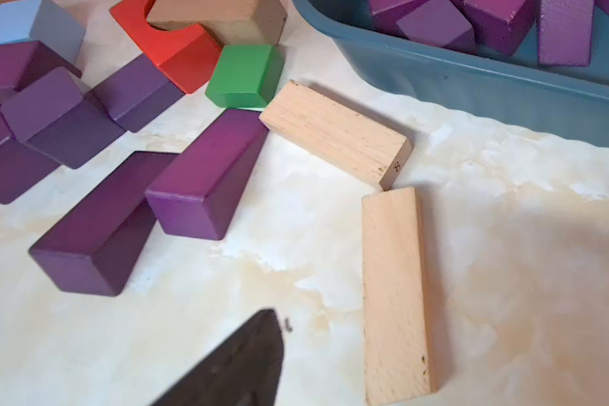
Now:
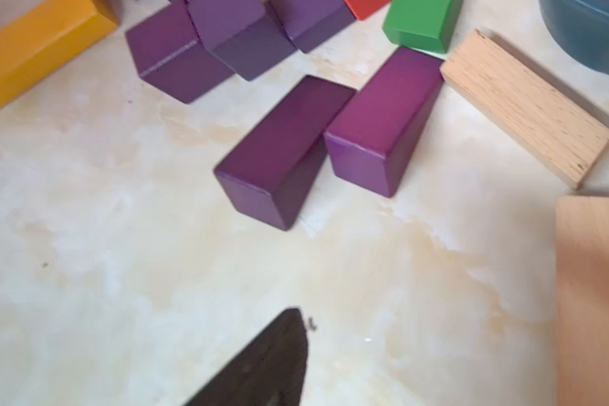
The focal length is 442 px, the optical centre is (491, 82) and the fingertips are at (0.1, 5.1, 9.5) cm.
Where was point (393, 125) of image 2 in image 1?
[213, 172]
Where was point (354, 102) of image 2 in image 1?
[176, 161]
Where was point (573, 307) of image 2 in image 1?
[375, 282]
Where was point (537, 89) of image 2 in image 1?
[343, 117]
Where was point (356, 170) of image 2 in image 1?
[184, 222]
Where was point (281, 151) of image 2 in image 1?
[103, 219]
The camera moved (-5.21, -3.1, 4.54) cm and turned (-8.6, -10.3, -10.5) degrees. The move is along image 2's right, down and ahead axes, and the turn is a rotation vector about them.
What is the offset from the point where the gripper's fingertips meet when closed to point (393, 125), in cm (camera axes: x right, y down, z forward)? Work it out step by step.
In image 1: (213, 172)
Lens distortion: small
Without the rotation = (213, 172) rotated by (8.6, 10.3, 10.5) degrees = (311, 60)
Shift in x = 311 - 393 = -82 px
Pixels from centre = 311 - 491 = -180 px
Depth = (focal length × move right - pixels from centre × move ahead) / shift = (442 × (-5.21) - (-180) × 4.54) / (-82) = (-2302.82 - (-817.2)) / (-82) = -1485.62 / (-82) = 18.1 cm
Right of the camera ≈ -4.0 cm
Down from the camera ≈ 1.6 cm
Offset = (right, down, depth) - fingertips = (-4.0, 1.6, 18.1) - (0.1, 5.1, 9.5) = (-4.1, -3.5, 8.6) cm
Between the fingers? no
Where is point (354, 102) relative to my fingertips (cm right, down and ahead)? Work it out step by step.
In image 1: (176, 161)
Lens distortion: small
Without the rotation = (176, 161) rotated by (8.6, 10.3, 10.5) degrees = (282, 44)
Shift in x = 282 - 354 = -72 px
Pixels from centre = 282 - 491 = -209 px
Depth = (focal length × move right - pixels from centre × move ahead) / shift = (442 × (-5.21) - (-209) × 4.54) / (-72) = (-2302.82 - (-948.86)) / (-72) = -1353.96 / (-72) = 18.8 cm
Right of the camera = (x - centre x) × depth / focal length = (354 - 491) × 18.8 / 442 = -5.8 cm
Down from the camera = (y - centre y) × depth / focal length = (102 - 82) × 18.8 / 442 = 0.9 cm
Offset = (right, down, depth) - fingertips = (-5.8, 0.9, 18.8) - (0.1, 5.1, 9.5) = (-5.9, -4.2, 9.3) cm
Between the fingers? no
